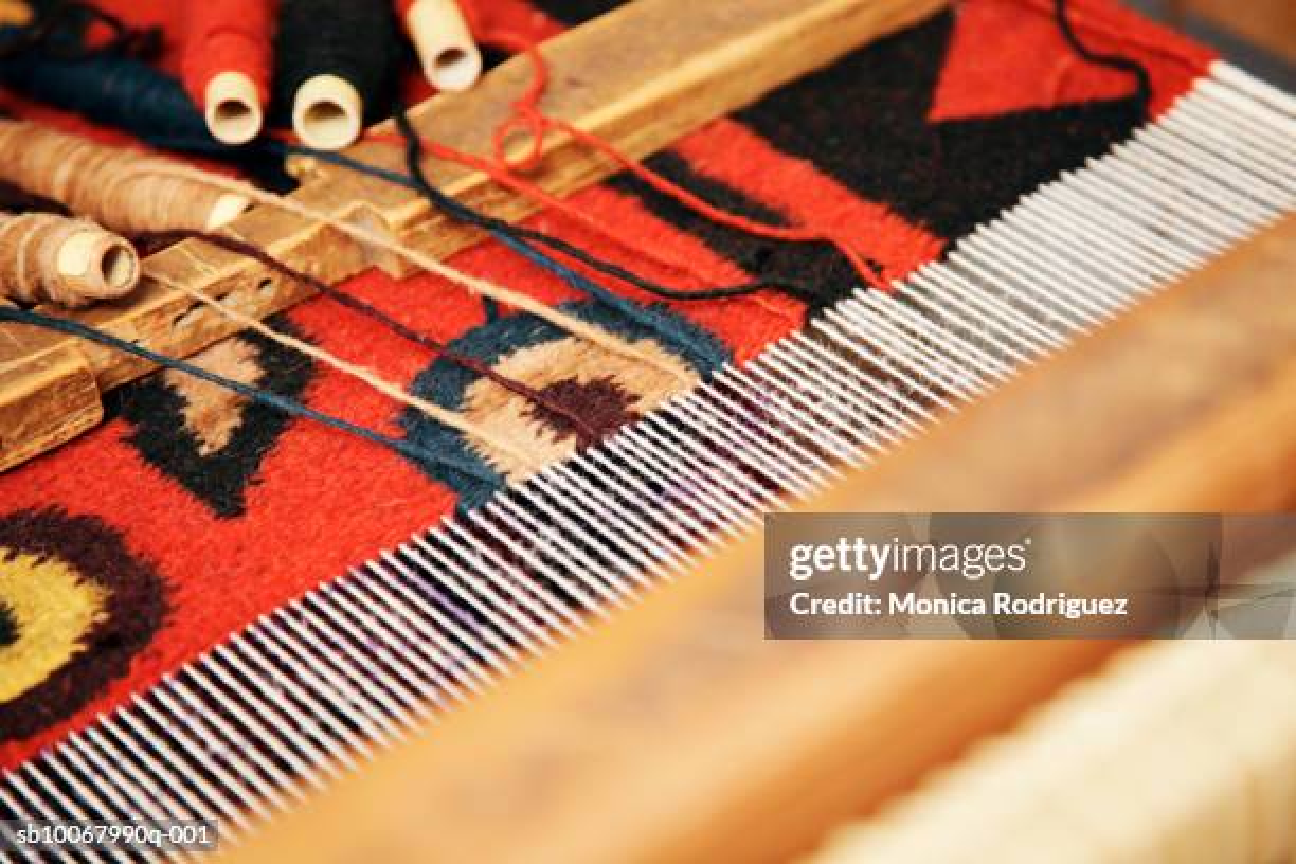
Edge to edge, how wide is the wooden bobbin at pixel (327, 113)?
Roughly 2.3 centimetres.

